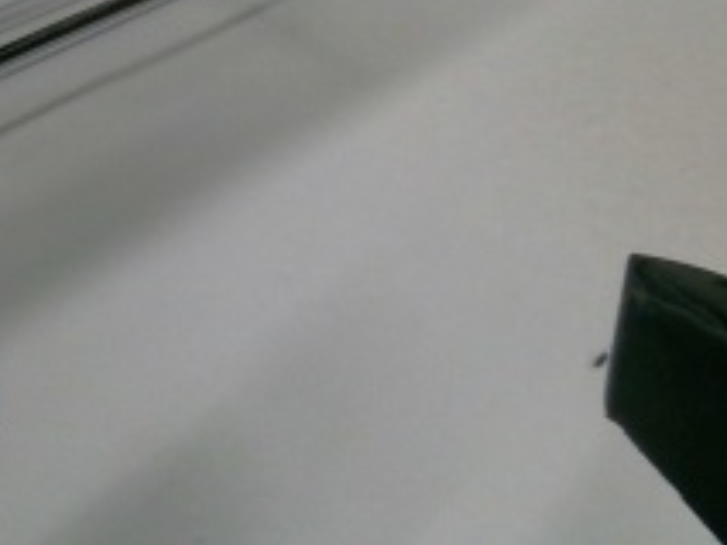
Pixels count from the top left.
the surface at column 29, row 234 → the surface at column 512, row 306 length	11.6 cm
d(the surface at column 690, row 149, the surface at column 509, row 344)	9.8 cm
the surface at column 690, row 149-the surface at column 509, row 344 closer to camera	the surface at column 509, row 344
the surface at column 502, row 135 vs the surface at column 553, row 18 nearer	the surface at column 502, row 135
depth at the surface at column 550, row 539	15.2 cm
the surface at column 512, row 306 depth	18.4 cm
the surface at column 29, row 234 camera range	16.6 cm
